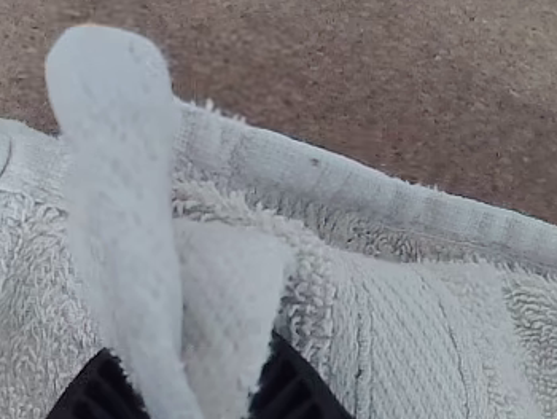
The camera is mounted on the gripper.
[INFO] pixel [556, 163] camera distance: 19.7 centimetres
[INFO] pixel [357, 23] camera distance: 19.3 centimetres
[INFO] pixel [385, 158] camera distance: 19.1 centimetres
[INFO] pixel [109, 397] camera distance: 12.4 centimetres
